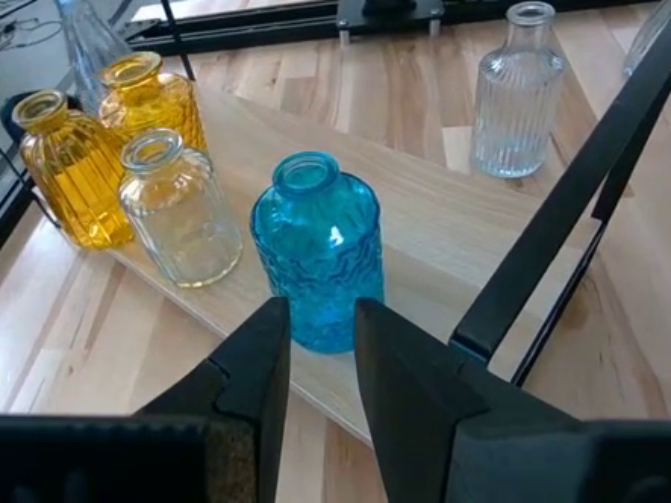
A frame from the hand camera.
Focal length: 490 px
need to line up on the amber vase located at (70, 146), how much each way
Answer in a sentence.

In the plane at right angles to the fingers, the tool must move to align with the amber vase located at (70, 146) by 15.1 centimetres left and 0.0 centimetres up.

